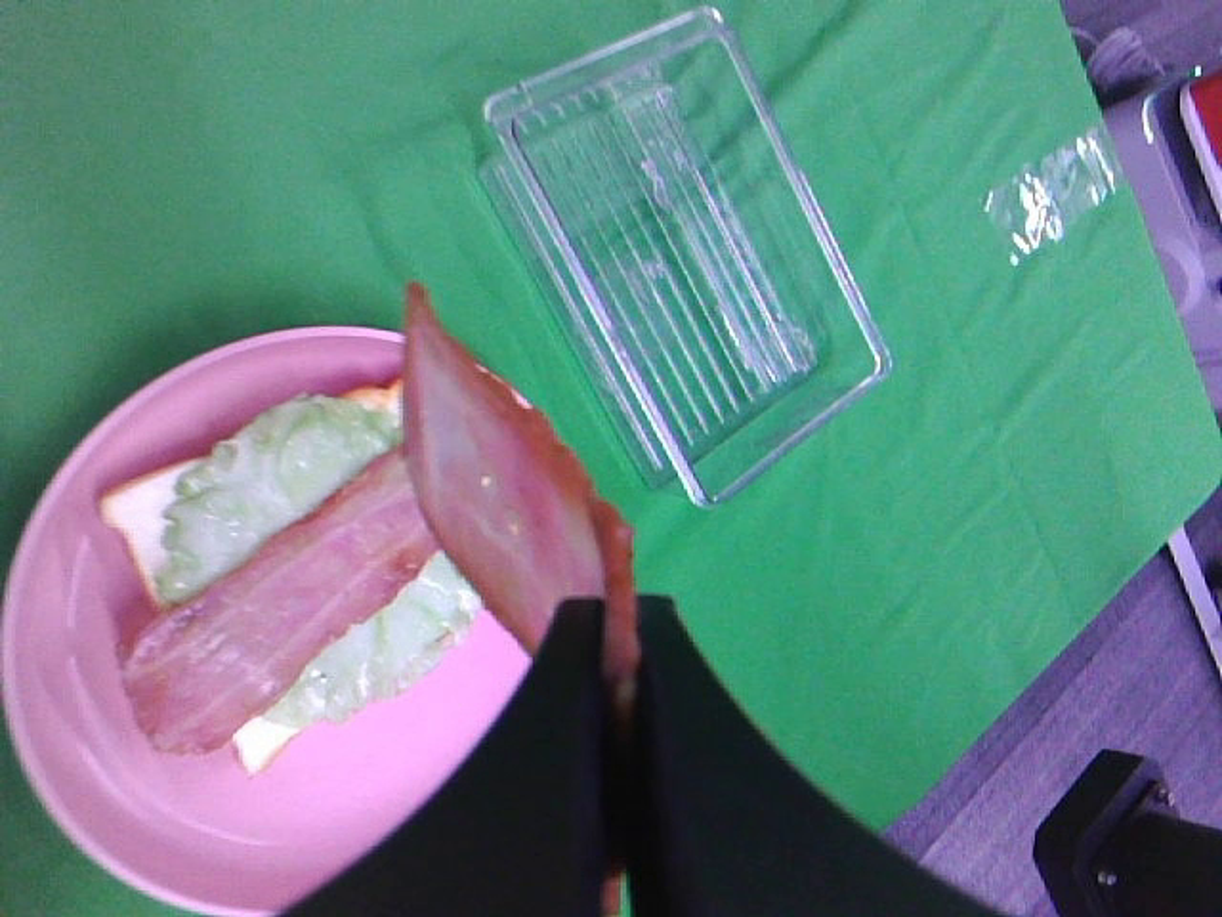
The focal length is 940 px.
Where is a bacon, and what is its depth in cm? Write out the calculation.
Location: (214, 660)
Edge pixels: (249, 559), (316, 652)
Span in the image = sqrt((316 - 249)^2 + (652 - 559)^2) = 115 px
True span ≈ 4.0 cm
Depth = focal length * true span / span in the image = 940 * 4.0 / 115 = 32.7 cm
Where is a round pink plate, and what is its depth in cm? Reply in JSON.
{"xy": [210, 839], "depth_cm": 32.4}
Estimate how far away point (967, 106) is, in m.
0.577
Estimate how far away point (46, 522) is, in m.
0.300
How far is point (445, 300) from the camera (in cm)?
40.2
